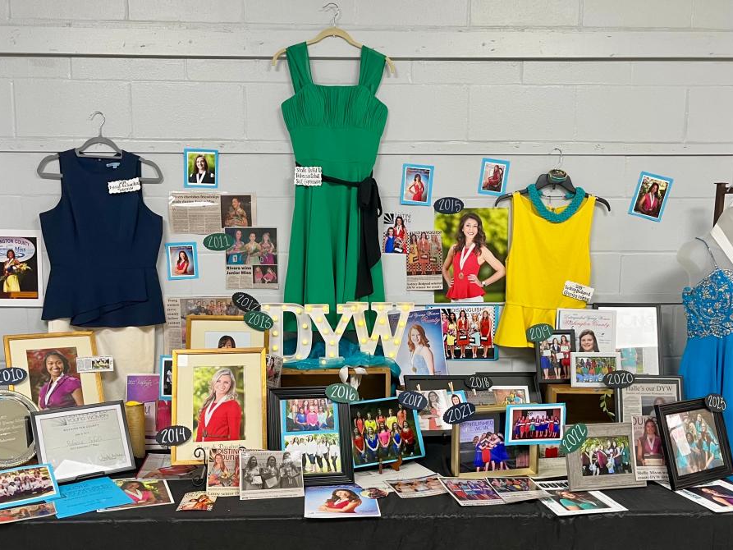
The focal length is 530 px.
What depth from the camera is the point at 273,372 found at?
1.79 meters

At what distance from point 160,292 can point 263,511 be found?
929mm

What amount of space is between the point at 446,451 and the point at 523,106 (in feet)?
4.29

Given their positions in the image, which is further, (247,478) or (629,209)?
(629,209)

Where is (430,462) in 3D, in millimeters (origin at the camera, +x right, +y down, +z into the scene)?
(212, 623, 1756)

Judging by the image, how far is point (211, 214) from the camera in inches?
78.8

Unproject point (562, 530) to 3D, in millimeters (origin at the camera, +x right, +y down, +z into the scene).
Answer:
(527, 687, 1424)

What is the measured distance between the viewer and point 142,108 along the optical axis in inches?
76.8

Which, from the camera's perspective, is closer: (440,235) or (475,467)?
(475,467)

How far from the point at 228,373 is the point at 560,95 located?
1584 mm

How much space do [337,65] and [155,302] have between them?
1109 mm

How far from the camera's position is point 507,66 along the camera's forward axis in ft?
6.59

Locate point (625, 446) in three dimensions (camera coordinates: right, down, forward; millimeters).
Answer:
(780, 516, 1602)

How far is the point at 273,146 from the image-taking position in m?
1.99

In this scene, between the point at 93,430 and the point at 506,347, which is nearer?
the point at 93,430

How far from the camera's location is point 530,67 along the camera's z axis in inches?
79.1

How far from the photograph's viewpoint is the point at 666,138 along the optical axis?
2.06 meters

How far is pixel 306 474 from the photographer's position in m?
1.56

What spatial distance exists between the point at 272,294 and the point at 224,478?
73 cm

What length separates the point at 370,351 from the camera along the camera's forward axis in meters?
1.90

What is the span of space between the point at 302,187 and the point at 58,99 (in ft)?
3.12
